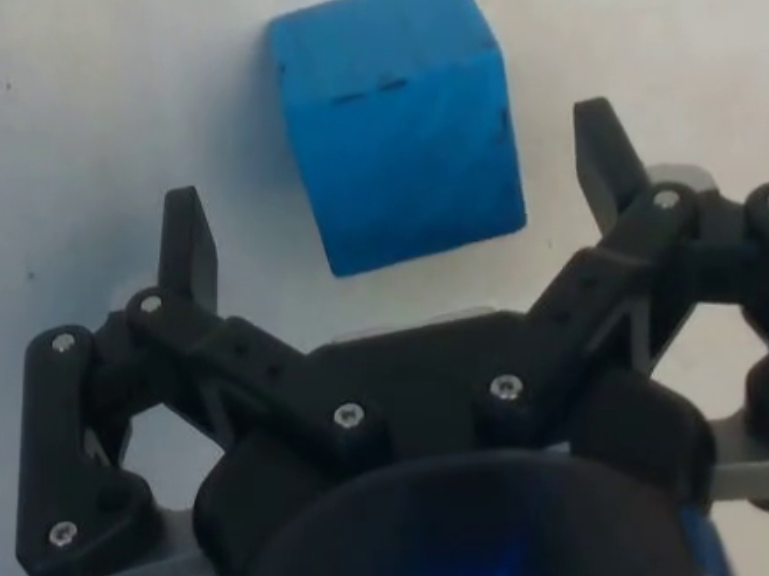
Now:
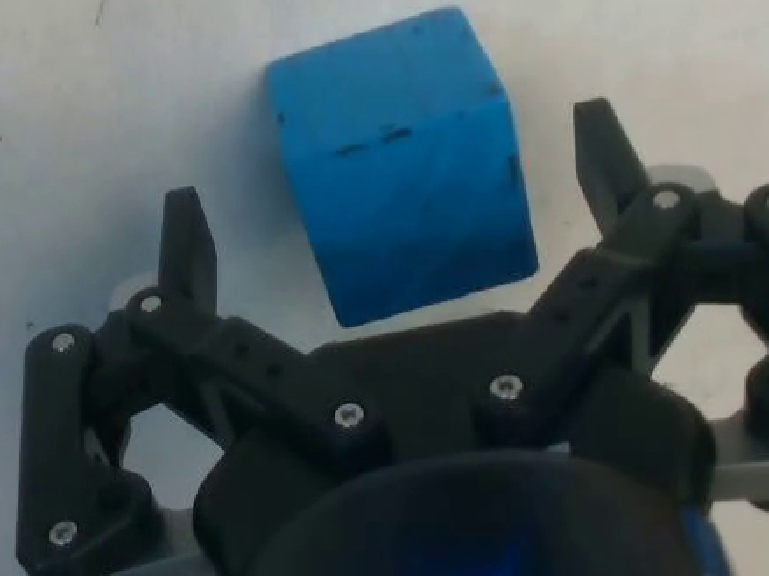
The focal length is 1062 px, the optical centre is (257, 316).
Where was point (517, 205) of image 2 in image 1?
[507, 158]
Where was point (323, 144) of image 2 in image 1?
[322, 92]
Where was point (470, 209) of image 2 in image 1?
[462, 160]
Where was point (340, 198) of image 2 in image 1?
[337, 146]
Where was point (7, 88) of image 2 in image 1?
[17, 36]
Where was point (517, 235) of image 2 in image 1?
[507, 187]
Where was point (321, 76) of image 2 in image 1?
[322, 31]
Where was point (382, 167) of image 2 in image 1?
[379, 116]
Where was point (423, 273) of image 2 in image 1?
[415, 224]
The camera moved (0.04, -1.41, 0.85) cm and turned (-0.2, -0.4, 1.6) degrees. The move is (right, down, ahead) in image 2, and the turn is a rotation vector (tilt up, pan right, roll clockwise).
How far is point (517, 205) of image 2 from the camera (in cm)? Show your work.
Match in image 1: (507, 158)
Lens distortion: small
Corrected for the turn = (507, 158) rotated by (0.2, 0.4, -1.6) degrees = (510, 147)
Parallax in y = 147 - 205 = -58 px
Pixels from centre = 147 - 316 = -169 px
Depth = (focal length * move down - pixels from centre * move ahead) / parallax = (1062 * (-1.41) - (-169) * 0.85) / (-58) = (-1497.42 - (-143.65)) / (-58) = -1353.77 / (-58) = 23.3 cm
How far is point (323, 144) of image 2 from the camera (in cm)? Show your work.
Match in image 1: (322, 92)
Lens distortion: small
Corrected for the turn = (322, 92) rotated by (0.2, 0.4, -1.6) degrees = (323, 86)
Parallax in y = 86 - 144 = -58 px
Pixels from centre = 86 - 316 = -230 px
Depth = (focal length * move down - pixels from centre * move ahead) / parallax = (1062 * (-1.41) - (-230) * 0.85) / (-58) = (-1497.42 - (-195.5)) / (-58) = -1301.92 / (-58) = 22.4 cm
